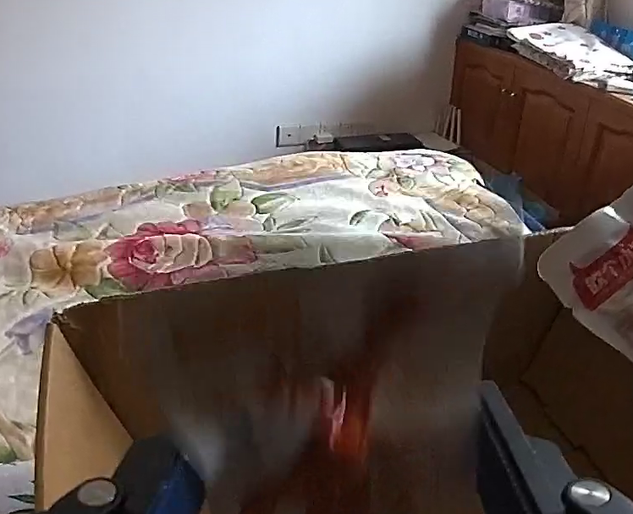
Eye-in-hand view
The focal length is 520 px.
As for the spot at pixel x=330, y=62 and the spot at pixel x=572, y=357, the farther away is the spot at pixel x=330, y=62.
As for the spot at pixel x=146, y=71 and the spot at pixel x=594, y=503, the farther away is the spot at pixel x=146, y=71.
As for the spot at pixel x=136, y=129 and the spot at pixel x=623, y=306, the farther away is the spot at pixel x=136, y=129.
The spot at pixel x=459, y=24 sits 6ft from the camera.
